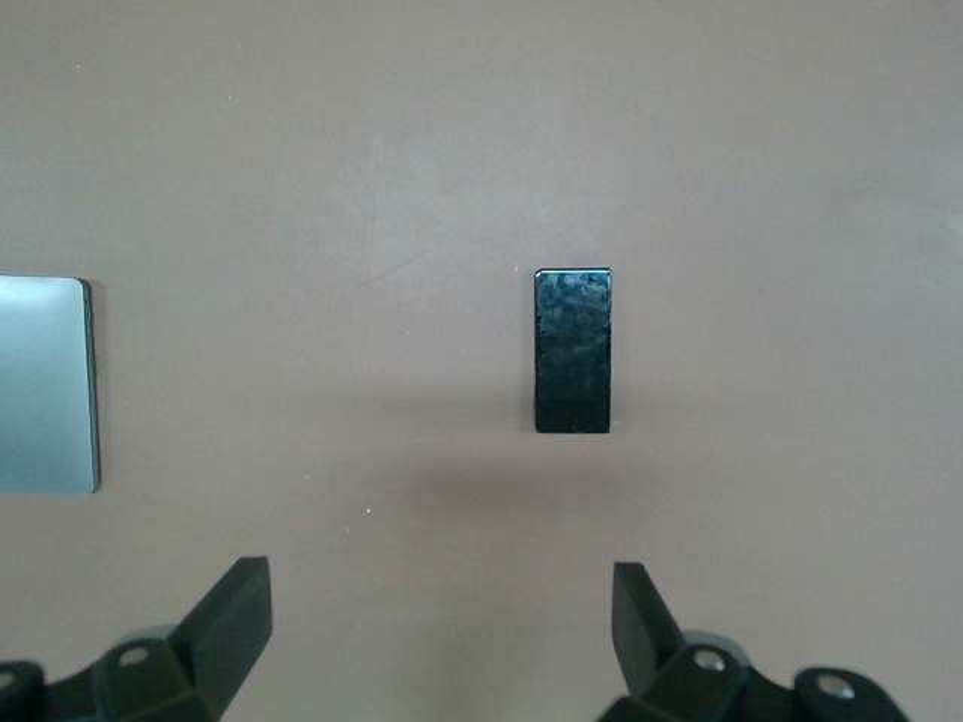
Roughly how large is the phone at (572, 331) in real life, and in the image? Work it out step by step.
True span: about 15.5 cm
Endpoints: (572, 268), (572, 432)
Span in pixels = 432 - 268 = 164 px
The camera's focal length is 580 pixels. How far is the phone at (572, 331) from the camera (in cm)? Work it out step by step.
Distance from the camera = focal length * true span / span in pixels = 580 * 15.5 / 164 = 54.8 cm
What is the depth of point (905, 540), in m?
0.581
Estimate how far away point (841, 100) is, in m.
0.527
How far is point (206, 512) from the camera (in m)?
0.577
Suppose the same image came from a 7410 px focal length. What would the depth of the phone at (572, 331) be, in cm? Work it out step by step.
Distance from the camera = focal length * true span / span in pixels = 7410 * 15.5 / 164 = 700.3 cm
